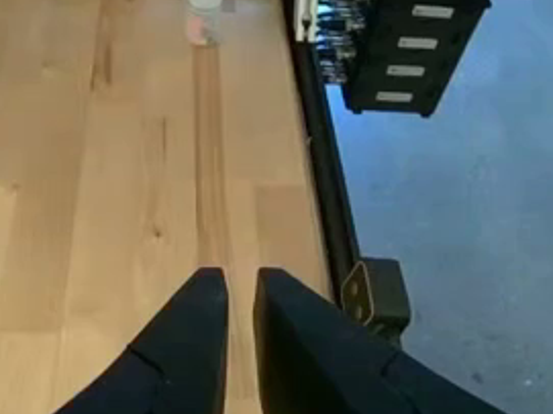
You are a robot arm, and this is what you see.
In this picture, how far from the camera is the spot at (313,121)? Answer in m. 0.604 meters
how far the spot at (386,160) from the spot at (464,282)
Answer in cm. 40.2 centimeters
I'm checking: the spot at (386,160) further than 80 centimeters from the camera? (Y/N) Y
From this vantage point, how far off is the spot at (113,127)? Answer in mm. 559 millimeters
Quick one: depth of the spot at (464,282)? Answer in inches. 64.1 inches
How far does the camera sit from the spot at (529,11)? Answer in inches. 97.2 inches
